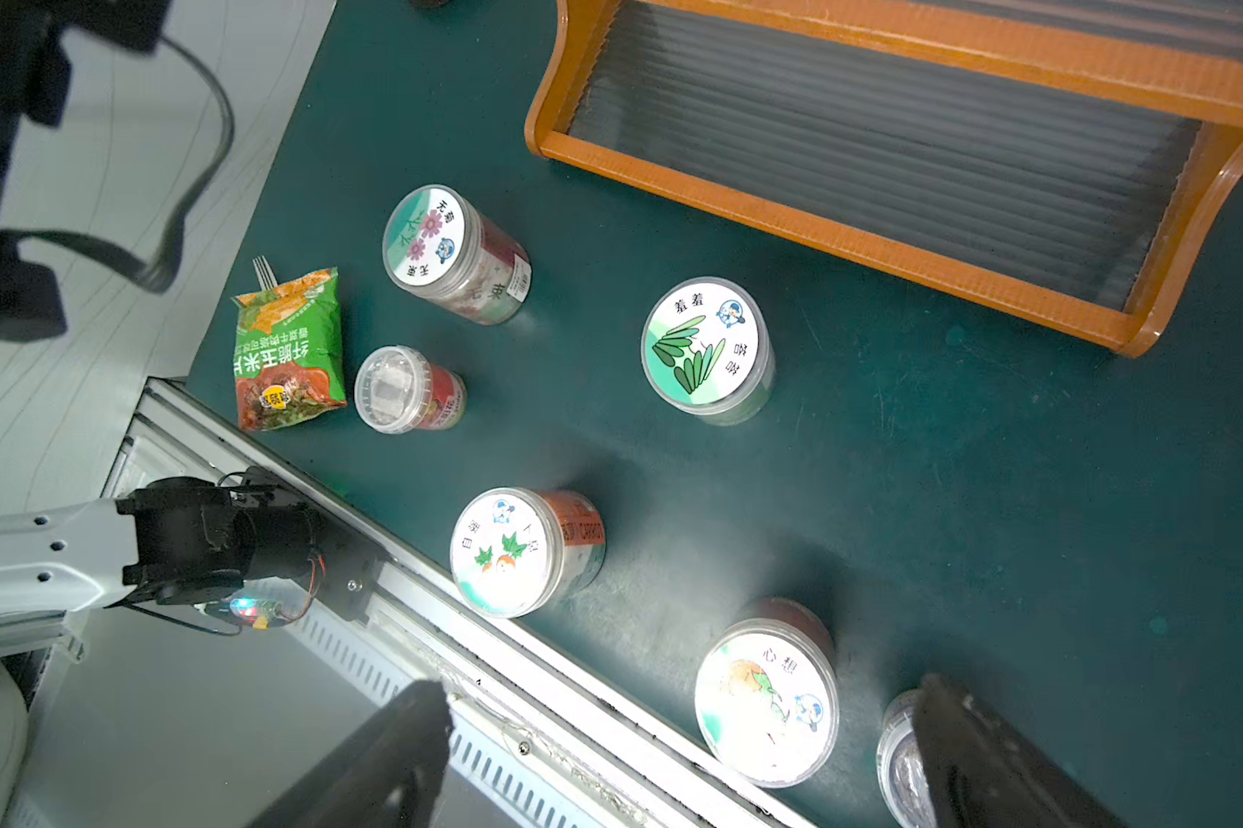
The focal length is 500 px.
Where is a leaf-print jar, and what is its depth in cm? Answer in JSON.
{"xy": [453, 260], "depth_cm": 38.5}
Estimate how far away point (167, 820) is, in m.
0.52
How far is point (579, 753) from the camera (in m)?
0.40
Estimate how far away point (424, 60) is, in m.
0.54
